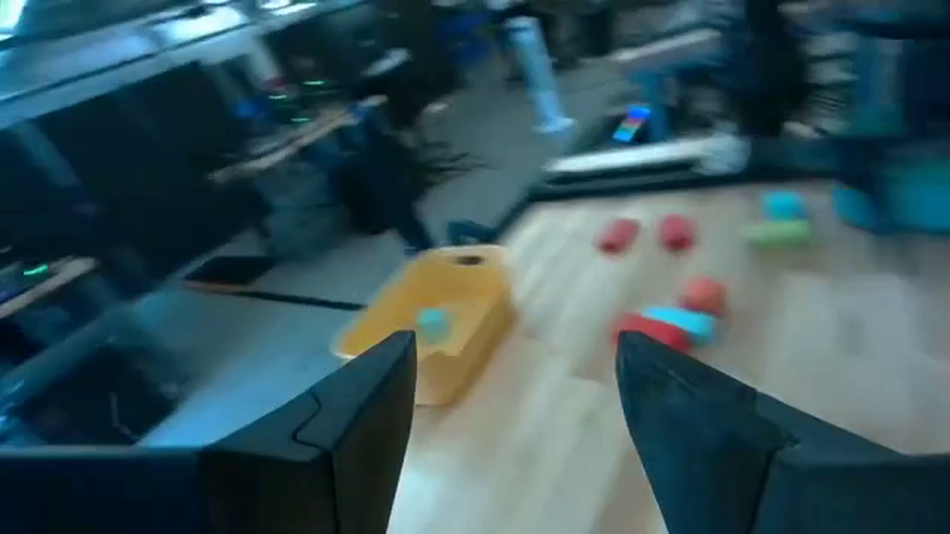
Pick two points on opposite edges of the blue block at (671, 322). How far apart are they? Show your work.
Actual span ≈ 6.5 cm
Edges: (644, 316), (715, 332)
Apparent span = sqrt((715 - 644)^2 + (332 - 316)^2) = 73 px
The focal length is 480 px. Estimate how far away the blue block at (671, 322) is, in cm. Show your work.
Distance from the camera = focal length * actual span / apparent span = 480 * 6.5 / 73 = 42.7 cm
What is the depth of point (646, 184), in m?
0.725
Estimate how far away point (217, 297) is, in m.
3.660
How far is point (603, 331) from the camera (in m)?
0.507
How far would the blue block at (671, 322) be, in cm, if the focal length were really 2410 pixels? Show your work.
Distance from the camera = focal length * actual span / apparent span = 2410 * 6.5 / 73 = 214.6 cm
